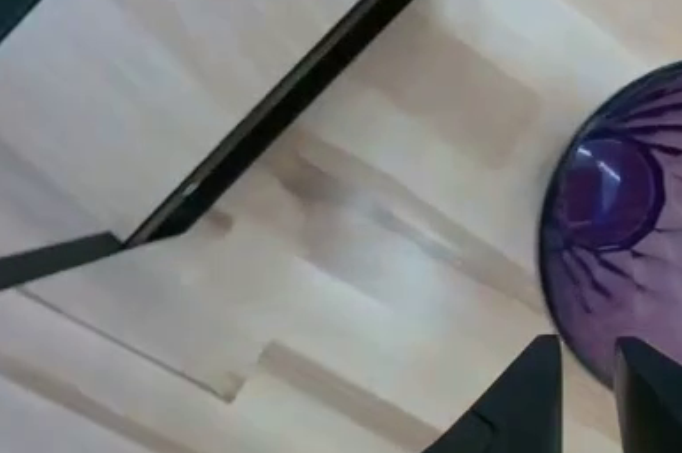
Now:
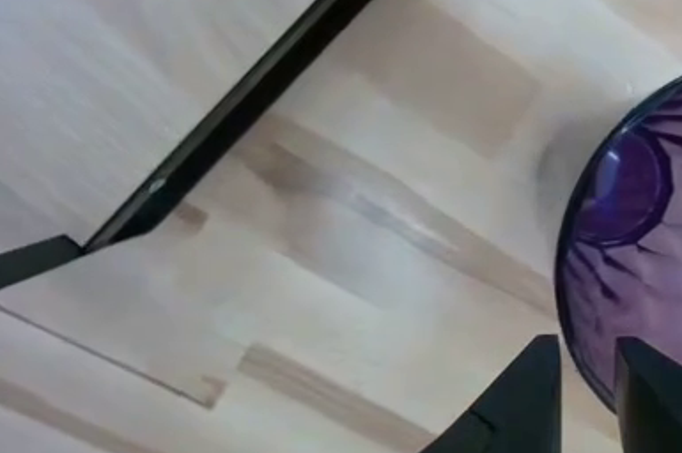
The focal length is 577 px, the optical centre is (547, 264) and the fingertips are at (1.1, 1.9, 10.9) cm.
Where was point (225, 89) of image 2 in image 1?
[256, 101]
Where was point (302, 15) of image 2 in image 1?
[324, 36]
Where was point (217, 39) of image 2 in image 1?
[248, 56]
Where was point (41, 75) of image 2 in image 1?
[94, 87]
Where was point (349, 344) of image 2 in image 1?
[363, 343]
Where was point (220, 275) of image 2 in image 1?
[244, 275]
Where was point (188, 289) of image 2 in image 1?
[214, 288]
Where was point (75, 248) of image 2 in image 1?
[115, 244]
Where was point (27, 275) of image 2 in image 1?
[64, 267]
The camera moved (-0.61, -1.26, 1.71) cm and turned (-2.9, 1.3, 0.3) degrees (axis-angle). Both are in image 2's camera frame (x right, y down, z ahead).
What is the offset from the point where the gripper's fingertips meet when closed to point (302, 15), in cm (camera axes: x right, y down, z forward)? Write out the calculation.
Match in image 1: (324, 36)
Lens distortion: small, but the shift is too small to rely on once the turn is undone
Depth by eye ≈ 20.4 cm
Right of the camera ≈ -8.8 cm
Down from the camera ≈ -8.9 cm
From the fingertips = (right, down, depth) - fingertips = (-8.8, -8.9, 20.4) - (1.1, 1.9, 10.9) = (-9.9, -10.8, 9.5) cm
Would closing now pinch that exact spot? no
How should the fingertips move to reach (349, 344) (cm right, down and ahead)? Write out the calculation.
Match in image 1: (363, 343)
Lens distortion: small
Corrected for the turn = (363, 343) rotated by (2.9, -1.3, -0.3) degrees = (350, 315)
Disparity in y = 315 - 344 = -29 px
Pixels from centre = 315 - 264 = 51 px
Depth = (focal length · move down - pixels from centre · move ahead) / disparity = (577 · (-1.26) - 51 · 1.71) / (-29) = (-727.02 - 87.21) / (-29) = -814.23 / (-29) = 28.1 cm
Right of the camera = (x - centre x) · depth / focal length = (349 - 547) · 28.1 / 577 = -9.6 cm
Down from the camera = (y - centre y) · depth / focal length = (344 - 264) · 28.1 / 577 = 3.9 cm
From the fingertips = (right, down, depth) - fingertips = (-9.6, 3.9, 28.1) - (1.1, 1.9, 10.9) = (-10.7, 2.0, 17.2) cm
Would closing now pinch that exact spot? no
